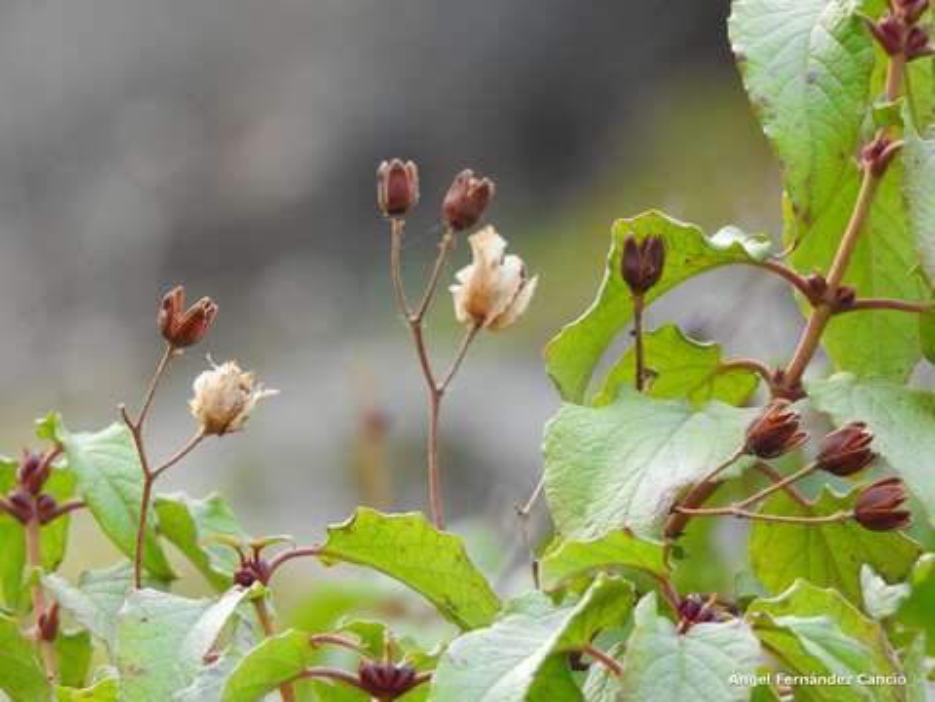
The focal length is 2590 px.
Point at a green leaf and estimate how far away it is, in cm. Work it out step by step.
Location: (620, 303)
Endpoints: (548, 369), (735, 229)
Size in the image = √((735 − 548)² + (369 − 229)²) = 234 px
Real size ≈ 3.4 cm
Distance from the camera = focal length × real size ÷ size in the image = 2590 × 3.4 ÷ 234 = 37.6 cm
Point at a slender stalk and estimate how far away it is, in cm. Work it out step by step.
Location: (766, 517)
Endpoints: (676, 507), (850, 517)
Size in the image = √((850 − 676)² + (517 − 507)²) = 174 px
Real size ≈ 2.4 cm
Distance from the camera = focal length × real size ÷ size in the image = 2590 × 2.4 ÷ 174 = 35.7 cm
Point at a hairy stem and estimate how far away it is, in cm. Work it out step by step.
Location: (39, 599)
Endpoints: (30, 519), (51, 683)
Size in the image = √((51 − 30)² + (683 − 519)²) = 165 px
Real size ≈ 2.6 cm
Distance from the camera = focal length × real size ÷ size in the image = 2590 × 2.6 ÷ 165 = 40.8 cm
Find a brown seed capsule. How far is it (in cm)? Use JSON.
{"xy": [774, 431], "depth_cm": 35.5}
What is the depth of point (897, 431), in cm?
36.7
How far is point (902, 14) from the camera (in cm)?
38.3
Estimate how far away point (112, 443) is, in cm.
41.3
